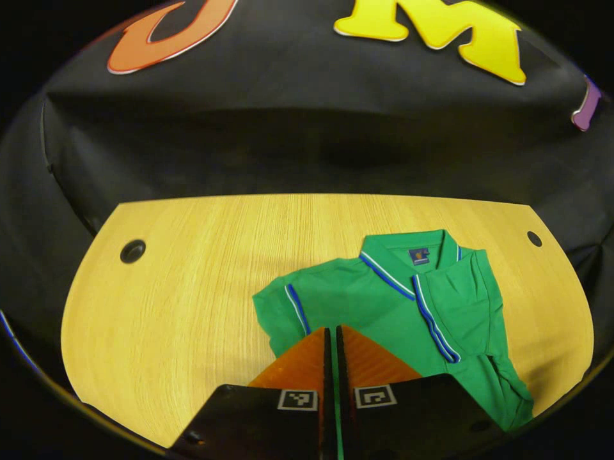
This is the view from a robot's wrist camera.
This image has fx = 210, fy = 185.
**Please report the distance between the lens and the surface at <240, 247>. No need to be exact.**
0.26 m

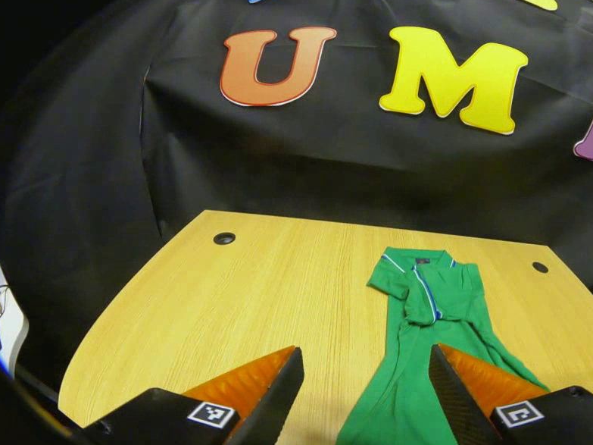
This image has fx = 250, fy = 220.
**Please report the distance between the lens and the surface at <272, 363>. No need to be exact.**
0.11 m

